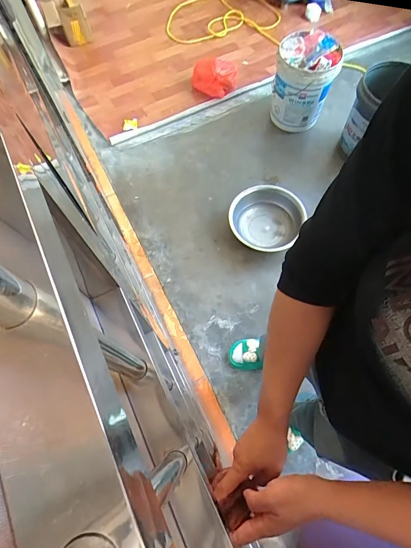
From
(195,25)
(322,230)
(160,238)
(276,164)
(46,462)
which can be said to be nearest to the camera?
(46,462)

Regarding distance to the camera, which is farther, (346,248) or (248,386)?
(248,386)

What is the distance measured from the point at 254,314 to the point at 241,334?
4.07 inches

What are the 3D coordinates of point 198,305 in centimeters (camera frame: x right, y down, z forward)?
(-3.2, 13.6, 140.3)

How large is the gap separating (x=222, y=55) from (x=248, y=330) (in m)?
1.599

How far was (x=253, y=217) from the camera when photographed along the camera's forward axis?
1.553 meters

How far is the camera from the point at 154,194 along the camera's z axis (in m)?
1.688

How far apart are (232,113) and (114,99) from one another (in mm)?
699

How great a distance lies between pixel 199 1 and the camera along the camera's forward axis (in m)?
1.828

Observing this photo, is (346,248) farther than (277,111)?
No

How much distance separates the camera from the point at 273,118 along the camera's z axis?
1.763 m

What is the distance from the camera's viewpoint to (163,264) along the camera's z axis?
150.0 centimetres

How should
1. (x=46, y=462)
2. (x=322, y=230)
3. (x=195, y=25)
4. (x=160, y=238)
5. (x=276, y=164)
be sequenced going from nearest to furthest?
1. (x=46, y=462)
2. (x=322, y=230)
3. (x=160, y=238)
4. (x=276, y=164)
5. (x=195, y=25)

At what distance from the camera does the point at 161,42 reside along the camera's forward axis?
1853mm

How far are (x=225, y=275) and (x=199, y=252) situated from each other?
0.171m

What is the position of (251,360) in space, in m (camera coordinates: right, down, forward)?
(0.180, 0.336, 1.249)

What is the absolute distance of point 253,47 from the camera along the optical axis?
1996mm

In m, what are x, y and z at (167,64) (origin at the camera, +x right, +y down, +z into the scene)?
(-0.226, -1.232, 1.899)

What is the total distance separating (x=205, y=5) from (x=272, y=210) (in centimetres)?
137.1

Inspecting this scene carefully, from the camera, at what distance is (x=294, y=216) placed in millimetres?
1520

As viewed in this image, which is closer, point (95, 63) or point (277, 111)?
point (277, 111)

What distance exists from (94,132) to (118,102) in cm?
26.2

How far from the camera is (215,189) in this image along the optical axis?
1.697 m
